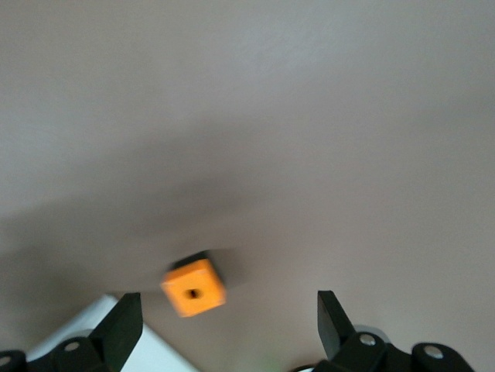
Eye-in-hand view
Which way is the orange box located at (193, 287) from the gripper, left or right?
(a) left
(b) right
(a) left
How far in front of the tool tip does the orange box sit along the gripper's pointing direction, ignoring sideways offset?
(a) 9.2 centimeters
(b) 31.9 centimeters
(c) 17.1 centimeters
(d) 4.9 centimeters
(b) 31.9 centimeters
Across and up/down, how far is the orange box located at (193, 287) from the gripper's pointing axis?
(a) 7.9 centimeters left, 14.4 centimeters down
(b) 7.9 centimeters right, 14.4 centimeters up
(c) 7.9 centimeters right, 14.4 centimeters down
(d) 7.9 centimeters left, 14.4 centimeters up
(a) 7.9 centimeters left, 14.4 centimeters down
